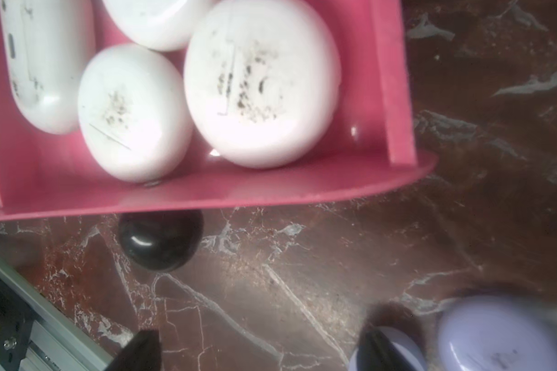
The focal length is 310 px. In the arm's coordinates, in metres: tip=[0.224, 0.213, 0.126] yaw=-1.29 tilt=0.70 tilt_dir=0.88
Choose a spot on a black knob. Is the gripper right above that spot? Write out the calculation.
Black knob: at (159, 237)
Where the gripper would land: (335, 271)
Gap right in the image: about -0.033 m
Gap up in the image: about 0.030 m
Image right, in the arm's axes = (cos(yaw), sin(yaw)) = (cos(-1.29), sin(-1.29)) = (0.277, -0.961)
Image up, in the arm's axes = (-sin(yaw), cos(yaw)) = (0.961, 0.277)
Move = gap right * image right + gap up * image up = -0.033 * (0.277, -0.961) + 0.030 * (0.961, 0.277) = (0.020, 0.040) m
Goal = tip + move = (0.224, 0.213) + (0.020, 0.040) = (0.244, 0.253) m
Distance to move = sqrt(0.020^2 + 0.040^2) = 0.045 m
Lined up (within 0.02 m)? 0.045 >= 0.02, so no
